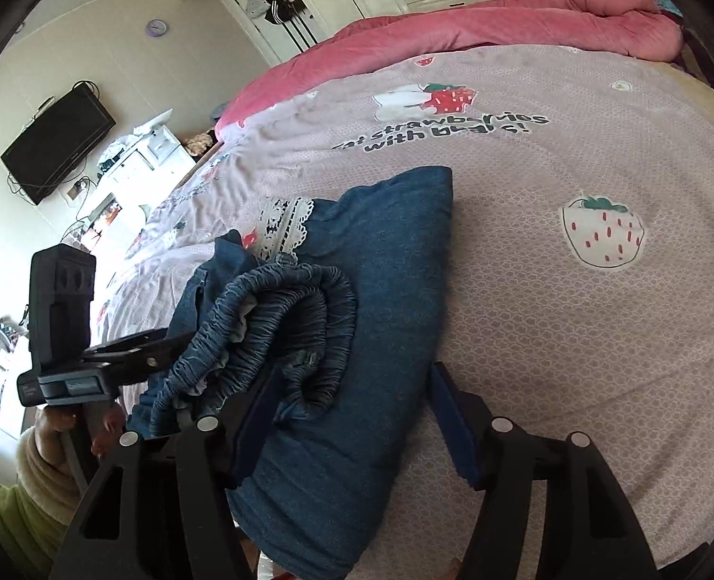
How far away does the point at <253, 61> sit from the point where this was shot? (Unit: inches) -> Approximately 92.6 in.
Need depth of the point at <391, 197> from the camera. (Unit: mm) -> Approximately 158 mm.
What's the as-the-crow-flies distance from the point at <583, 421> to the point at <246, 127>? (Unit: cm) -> Approximately 92.4 cm.
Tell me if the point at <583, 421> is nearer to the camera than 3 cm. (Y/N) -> N.
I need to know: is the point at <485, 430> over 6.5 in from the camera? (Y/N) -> N.
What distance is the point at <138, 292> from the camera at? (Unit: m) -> Approximately 0.389 m.
